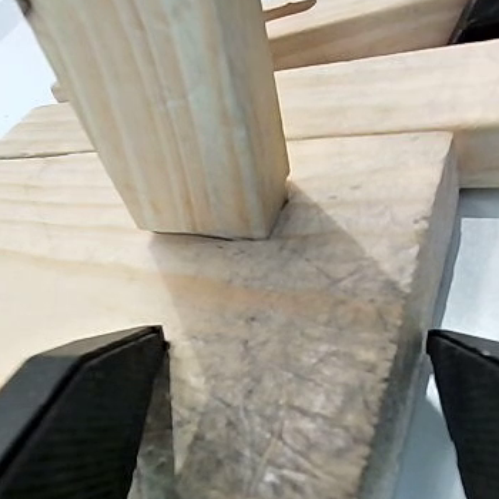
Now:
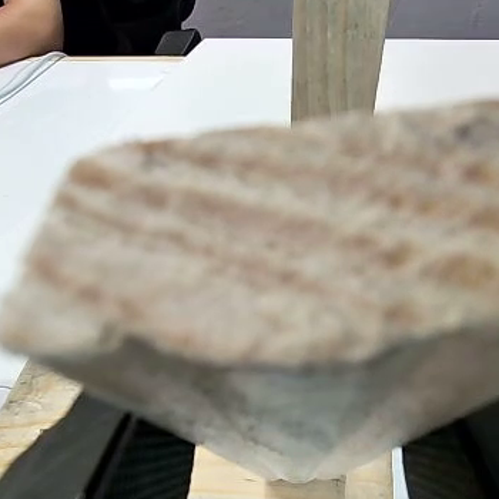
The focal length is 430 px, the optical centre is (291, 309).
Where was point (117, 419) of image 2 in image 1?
on the gripper
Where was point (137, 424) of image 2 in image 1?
on the gripper
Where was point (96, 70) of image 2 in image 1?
out of view
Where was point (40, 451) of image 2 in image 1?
on the gripper
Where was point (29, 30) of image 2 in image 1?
out of view
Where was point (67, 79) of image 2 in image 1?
out of view
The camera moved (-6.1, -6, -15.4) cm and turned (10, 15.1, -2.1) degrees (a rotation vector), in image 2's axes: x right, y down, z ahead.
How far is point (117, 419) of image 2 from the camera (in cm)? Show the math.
Match in image 1: it moves with the camera, so can't triangulate
Depth ~ 6.3 cm
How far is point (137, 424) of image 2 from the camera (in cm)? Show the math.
Match in image 1: it moves with the camera, so can't triangulate
Depth ~ 6.3 cm
